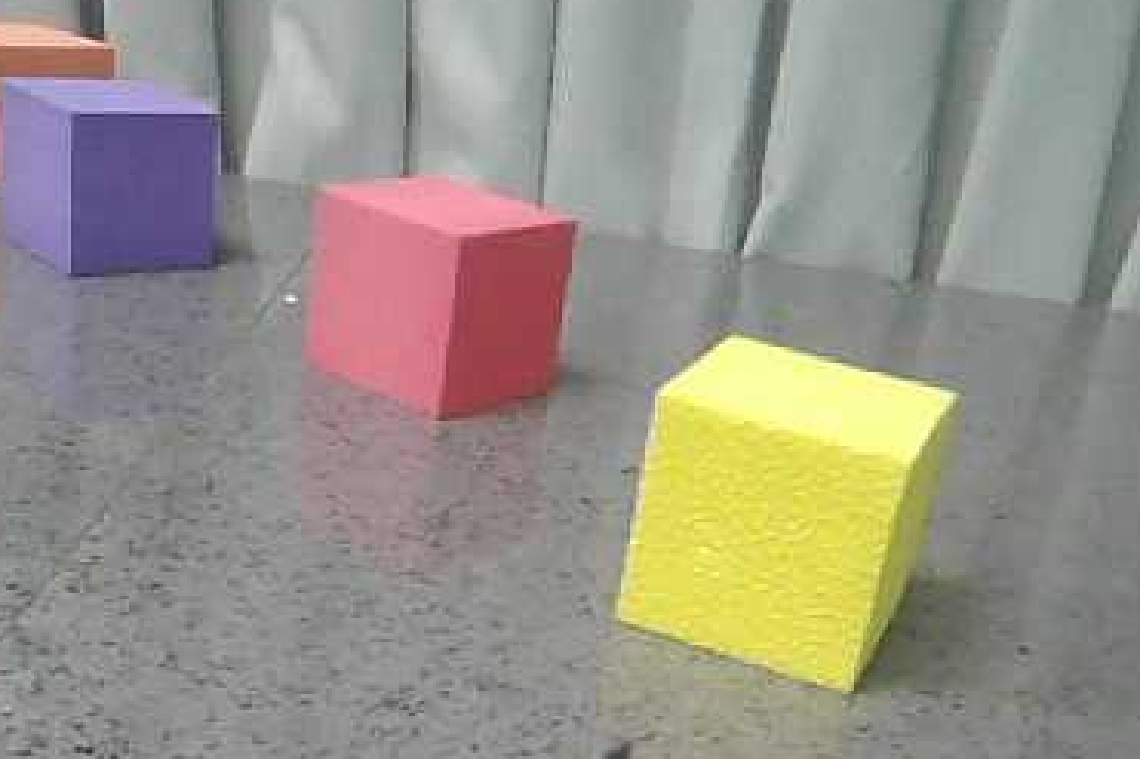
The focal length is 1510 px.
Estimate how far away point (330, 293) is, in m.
0.50
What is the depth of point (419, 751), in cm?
30.4
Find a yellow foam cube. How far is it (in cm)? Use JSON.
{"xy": [788, 468], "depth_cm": 34.0}
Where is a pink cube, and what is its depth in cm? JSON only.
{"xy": [440, 271], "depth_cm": 46.5}
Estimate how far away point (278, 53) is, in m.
0.74
